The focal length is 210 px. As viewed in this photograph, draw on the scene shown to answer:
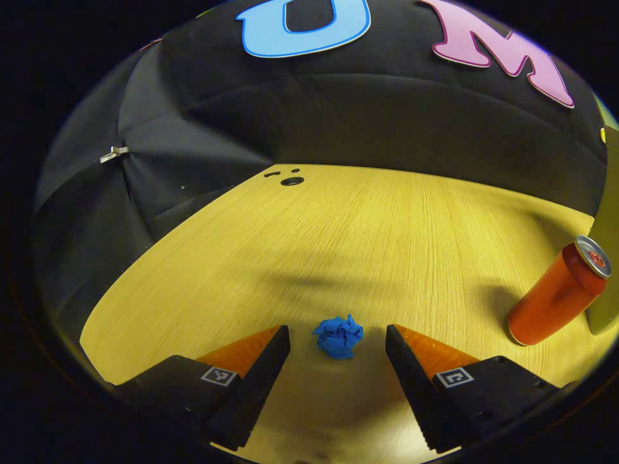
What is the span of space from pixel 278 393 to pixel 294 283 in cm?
12.6

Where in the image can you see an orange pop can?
[556,293]

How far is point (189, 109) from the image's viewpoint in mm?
475

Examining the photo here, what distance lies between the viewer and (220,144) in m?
0.547

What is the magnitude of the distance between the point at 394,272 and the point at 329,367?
128mm

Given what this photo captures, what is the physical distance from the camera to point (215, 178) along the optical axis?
60.4 cm

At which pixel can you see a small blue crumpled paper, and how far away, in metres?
(338, 336), 0.134 metres

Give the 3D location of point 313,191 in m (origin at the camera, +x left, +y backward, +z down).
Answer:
(-0.006, -0.407, -0.093)

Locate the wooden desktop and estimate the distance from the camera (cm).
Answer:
(360, 238), 26.1 cm

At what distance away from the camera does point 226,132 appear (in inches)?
20.75

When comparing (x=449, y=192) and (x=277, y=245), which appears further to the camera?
(x=449, y=192)

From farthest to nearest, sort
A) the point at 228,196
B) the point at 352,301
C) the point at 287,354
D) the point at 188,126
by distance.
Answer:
the point at 188,126
the point at 228,196
the point at 352,301
the point at 287,354

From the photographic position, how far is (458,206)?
301 millimetres

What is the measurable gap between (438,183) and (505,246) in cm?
24.5

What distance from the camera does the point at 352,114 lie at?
1.234ft

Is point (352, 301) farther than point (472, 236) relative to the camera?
No

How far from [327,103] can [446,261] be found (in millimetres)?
422

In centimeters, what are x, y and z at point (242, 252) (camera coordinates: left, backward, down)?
(9.0, -26.5, 3.0)

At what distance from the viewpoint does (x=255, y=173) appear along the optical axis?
24.55 inches

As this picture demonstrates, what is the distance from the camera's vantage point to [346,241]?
0.853ft
